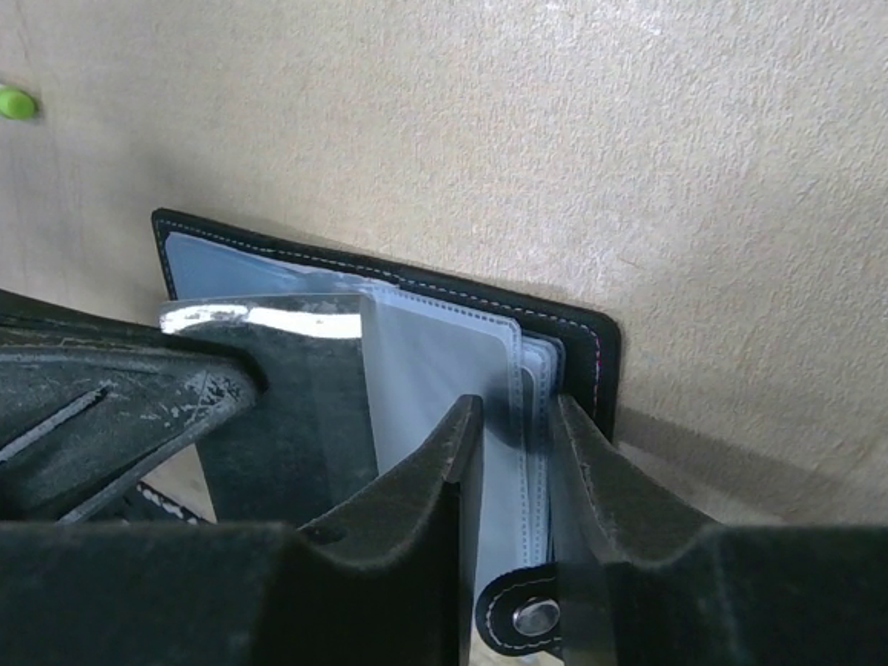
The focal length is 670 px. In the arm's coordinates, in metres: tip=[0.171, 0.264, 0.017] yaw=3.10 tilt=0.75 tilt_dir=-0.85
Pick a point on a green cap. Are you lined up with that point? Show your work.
Green cap: pixel (14, 105)
Where the gripper would land if it went straight down: (520, 402)
Offset right in the image ≈ -0.200 m
Offset up in the image ≈ 0.061 m
Image right, in the arm's axes = (cos(yaw), sin(yaw)) = (cos(3.10), sin(3.10)) = (-0.999, 0.042)
Image up, in the arm's axes = (-sin(yaw), cos(yaw)) = (-0.042, -0.999)
Move = offset right × image right + offset up × image up = -0.200 × (-0.999, 0.042) + 0.061 × (-0.042, -0.999) = (0.197, -0.069) m
New position = tip + move = (0.171, 0.264) + (0.197, -0.069) = (0.368, 0.195) m
Distance to move = √(0.197² + (-0.069)²) = 0.209 m
Lined up (within 0.02 m)? 0.209 ≥ 0.02, so no
